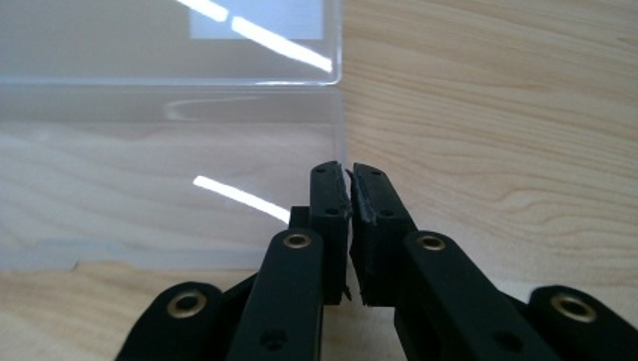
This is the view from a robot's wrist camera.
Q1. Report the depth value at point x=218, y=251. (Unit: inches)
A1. 4.1 in.

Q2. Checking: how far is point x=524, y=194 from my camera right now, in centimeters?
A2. I'd estimate 13.4 cm.

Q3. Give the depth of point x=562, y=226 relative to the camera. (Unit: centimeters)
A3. 12.7 cm.

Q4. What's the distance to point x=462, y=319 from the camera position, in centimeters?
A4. Around 5.2 cm.

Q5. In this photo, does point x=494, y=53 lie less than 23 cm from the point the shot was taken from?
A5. Yes

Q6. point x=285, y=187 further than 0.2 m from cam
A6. No

